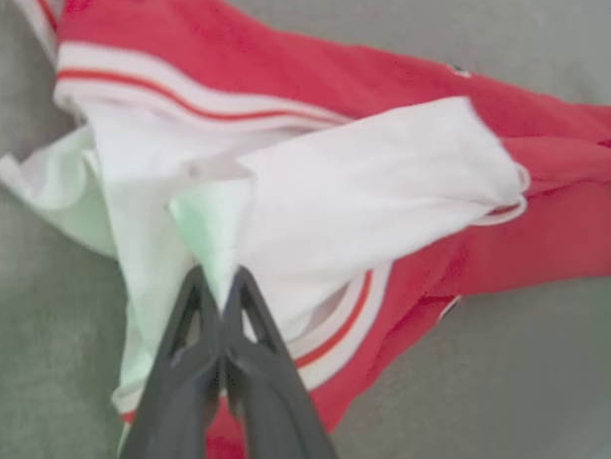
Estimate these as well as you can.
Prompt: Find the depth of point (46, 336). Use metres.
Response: 0.138 m

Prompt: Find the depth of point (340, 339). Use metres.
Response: 0.177 m

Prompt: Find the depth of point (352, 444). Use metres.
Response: 0.199 m

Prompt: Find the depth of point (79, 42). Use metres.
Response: 0.147 m

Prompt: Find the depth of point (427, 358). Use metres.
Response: 0.233 m

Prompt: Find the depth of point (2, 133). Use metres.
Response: 0.144 m

